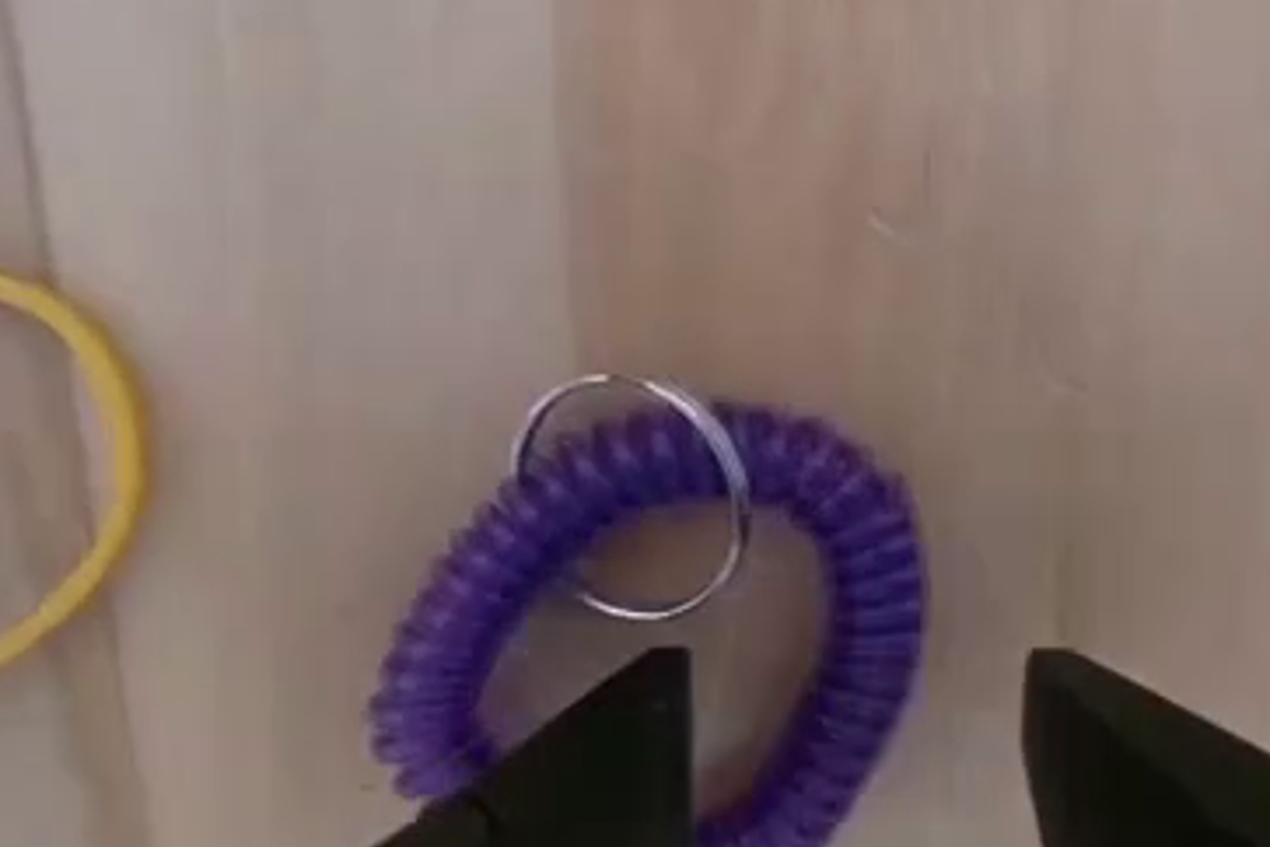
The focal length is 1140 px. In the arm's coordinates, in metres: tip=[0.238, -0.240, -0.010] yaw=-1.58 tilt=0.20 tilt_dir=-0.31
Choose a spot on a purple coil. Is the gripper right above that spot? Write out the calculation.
Purple coil: at (631, 467)
Spot straight below the gripper: (864, 703)
Error right in the picture ~ -0.022 m
Error up in the picture ~ 0.024 m
Picture right, in the arm's axes = (cos(yaw), sin(yaw)) = (cos(-1.58), sin(-1.58)) = (-0.009, -1.000)
Picture up, in the arm's axes = (-sin(yaw), cos(yaw)) = (1.000, -0.009)
Move = error right * picture right + error up * picture up = -0.022 * (-0.009, -1.000) + 0.024 * (1.000, -0.009) = (0.024, 0.022) m
New position = tip + move = (0.238, -0.240) + (0.024, 0.022) = (0.262, -0.218) m
Distance to move = sqrt(0.024**2 + 0.022**2) = 0.033 m
Lined up (within 0.02 m)? 0.033 >= 0.02, so no
